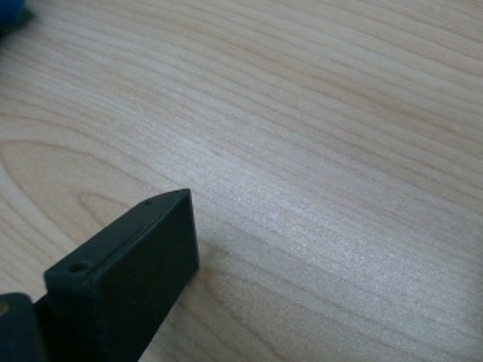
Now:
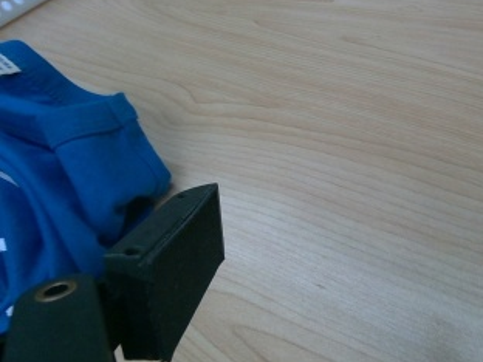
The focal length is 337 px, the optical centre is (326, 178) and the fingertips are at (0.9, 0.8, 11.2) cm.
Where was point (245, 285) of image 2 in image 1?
[109, 143]
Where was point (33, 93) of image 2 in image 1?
out of view
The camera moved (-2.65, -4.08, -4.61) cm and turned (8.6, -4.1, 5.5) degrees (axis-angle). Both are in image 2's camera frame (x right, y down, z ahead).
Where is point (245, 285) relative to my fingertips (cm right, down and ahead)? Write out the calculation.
In image 1: (109, 143)
Lens distortion: small
Corrected for the turn = (109, 143) rotated by (-8.6, 4.1, -5.5) degrees = (142, 213)
Parallax in x = 142 - 245 = -103 px
Pixels from centre = 142 - 326 = -184 px
Depth = (focal length × move right - pixels from centre × move ahead) / parallax = (337 × (-2.65) - (-184) × (-4.61)) / (-103) = (-893.05 - 848.24) / (-103) = -1741.29 / (-103) = 16.9 cm
Right of the camera = (x - centre x) × depth / focal length = (245 - 326) × 16.9 / 337 = -4.1 cm
Down from the camera = (y - centre y) × depth / focal length = (285 - 178) × 16.9 / 337 = 5.4 cm
From the fingertips = (right, down, depth) - fingertips = (-4.1, 5.4, 16.9) - (0.9, 0.8, 11.2) = (-5.0, 4.6, 5.7) cm
Between the fingers? no
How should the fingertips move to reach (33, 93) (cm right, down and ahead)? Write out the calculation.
In image 1: out of view, so can't triangulate
Depth ≈ 17.9 cm
Right of the camera ≈ -15.8 cm
Down from the camera ≈ -4.6 cm
From the fingertips = (right, down, depth) - fingertips = (-15.8, -4.6, 17.9) - (0.9, 0.8, 11.2) = (-16.7, -5.4, 6.7) cm
Between the fingers? no
